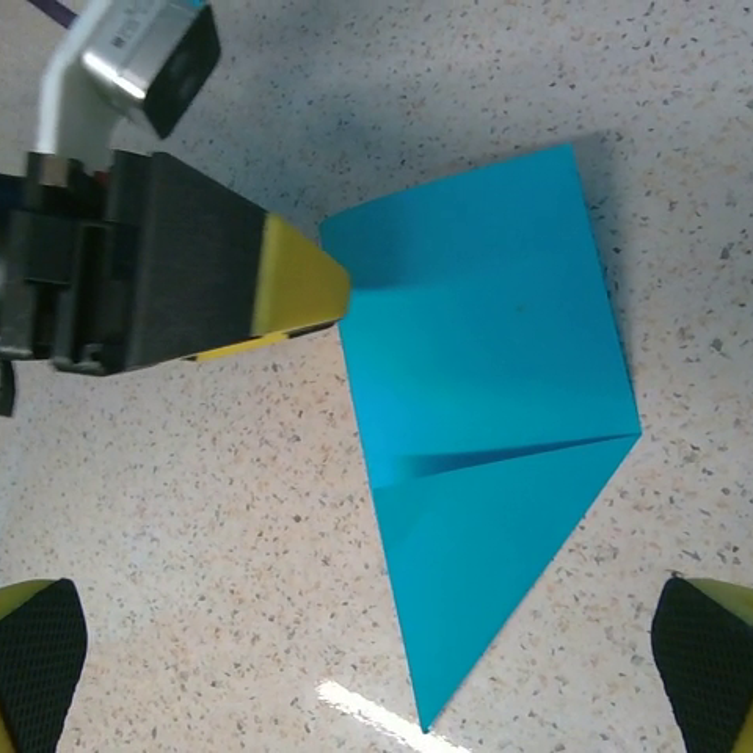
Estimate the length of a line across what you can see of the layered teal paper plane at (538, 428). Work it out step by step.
Physical size ~ 10.1 cm
Edge pixels: (367, 464), (636, 408)
Apparent size = sqrt((636 - 367)**2 + (464 - 408)**2) = 275 px
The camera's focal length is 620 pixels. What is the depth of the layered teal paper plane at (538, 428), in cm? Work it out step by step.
Depth = focal length * physical size / apparent size = 620 * 10.1 / 275 = 22.8 cm
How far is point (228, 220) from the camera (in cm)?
16.8
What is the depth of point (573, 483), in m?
0.215
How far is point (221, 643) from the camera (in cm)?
29.1
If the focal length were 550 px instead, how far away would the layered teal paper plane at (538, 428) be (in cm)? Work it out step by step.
Depth = focal length * physical size / apparent size = 550 * 10.1 / 275 = 20.2 cm
